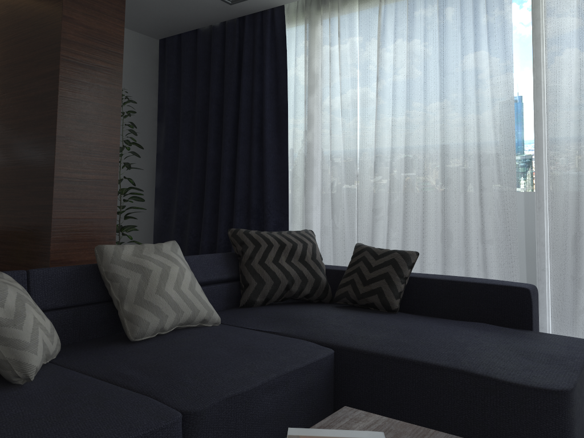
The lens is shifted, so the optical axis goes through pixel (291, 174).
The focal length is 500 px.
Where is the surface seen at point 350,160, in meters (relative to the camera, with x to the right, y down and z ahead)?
(0.44, -0.10, 3.83)

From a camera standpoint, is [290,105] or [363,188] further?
[290,105]

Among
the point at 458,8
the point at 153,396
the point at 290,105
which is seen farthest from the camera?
the point at 290,105

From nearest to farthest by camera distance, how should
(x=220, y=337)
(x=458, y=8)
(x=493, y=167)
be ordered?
(x=220, y=337) < (x=493, y=167) < (x=458, y=8)

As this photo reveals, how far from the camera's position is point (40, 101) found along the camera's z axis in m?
3.21

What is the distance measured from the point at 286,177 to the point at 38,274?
232cm

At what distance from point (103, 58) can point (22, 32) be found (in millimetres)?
596

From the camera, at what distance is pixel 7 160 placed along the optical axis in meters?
3.40

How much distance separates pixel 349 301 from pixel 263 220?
5.24 ft

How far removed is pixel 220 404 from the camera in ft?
4.93

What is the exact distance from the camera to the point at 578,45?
2888mm

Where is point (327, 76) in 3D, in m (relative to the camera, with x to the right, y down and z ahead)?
(0.28, -0.78, 4.01)

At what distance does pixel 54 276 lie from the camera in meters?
2.05

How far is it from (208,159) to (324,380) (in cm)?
286

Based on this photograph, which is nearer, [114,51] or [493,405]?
[493,405]

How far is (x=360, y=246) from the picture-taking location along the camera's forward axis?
2.99 m

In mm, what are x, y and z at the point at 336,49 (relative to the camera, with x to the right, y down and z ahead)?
(352, -980, 3959)

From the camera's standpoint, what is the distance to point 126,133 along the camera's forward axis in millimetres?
4730

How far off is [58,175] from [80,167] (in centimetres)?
16

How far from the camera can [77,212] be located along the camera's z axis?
3177 mm

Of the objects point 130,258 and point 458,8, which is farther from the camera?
point 458,8

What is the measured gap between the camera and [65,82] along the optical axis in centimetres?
313

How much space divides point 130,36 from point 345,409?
14.2 ft
